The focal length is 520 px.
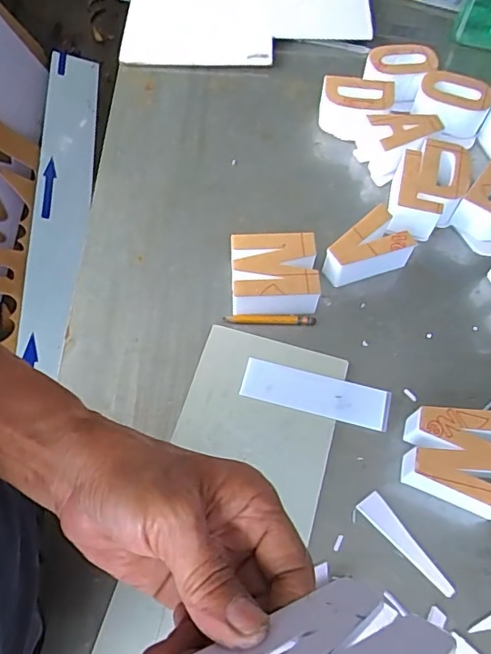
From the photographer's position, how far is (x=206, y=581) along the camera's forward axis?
21.2 cm

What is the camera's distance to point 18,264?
1371mm

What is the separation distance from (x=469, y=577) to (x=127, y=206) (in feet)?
1.621

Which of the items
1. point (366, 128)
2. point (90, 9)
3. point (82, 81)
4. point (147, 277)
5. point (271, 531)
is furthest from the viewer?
point (90, 9)

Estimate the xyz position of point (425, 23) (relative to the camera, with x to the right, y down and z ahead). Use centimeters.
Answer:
(27.0, -45.5, 77.3)

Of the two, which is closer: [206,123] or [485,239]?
[485,239]

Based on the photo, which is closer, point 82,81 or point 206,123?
point 206,123

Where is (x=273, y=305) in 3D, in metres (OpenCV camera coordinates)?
(0.027, -0.021, 0.502)

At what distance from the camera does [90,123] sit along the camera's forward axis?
1712 mm

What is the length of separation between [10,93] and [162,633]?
1.724 metres

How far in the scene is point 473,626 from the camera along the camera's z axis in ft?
1.319

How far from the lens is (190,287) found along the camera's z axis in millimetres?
537

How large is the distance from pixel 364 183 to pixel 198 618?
20.27 inches

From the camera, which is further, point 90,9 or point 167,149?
point 90,9

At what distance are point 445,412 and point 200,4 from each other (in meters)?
1.187

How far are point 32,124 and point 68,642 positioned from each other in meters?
1.686

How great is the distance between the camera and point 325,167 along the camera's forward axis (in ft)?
2.055

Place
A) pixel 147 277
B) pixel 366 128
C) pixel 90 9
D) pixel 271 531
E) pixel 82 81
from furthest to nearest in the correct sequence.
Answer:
1. pixel 90 9
2. pixel 82 81
3. pixel 366 128
4. pixel 147 277
5. pixel 271 531

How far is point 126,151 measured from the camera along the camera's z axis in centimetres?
62.8

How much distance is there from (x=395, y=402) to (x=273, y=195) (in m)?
0.273

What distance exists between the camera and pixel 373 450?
0.461 metres

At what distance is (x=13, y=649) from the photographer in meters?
0.295

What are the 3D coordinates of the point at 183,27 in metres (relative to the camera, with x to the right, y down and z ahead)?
(-0.159, -0.762, 1.314)
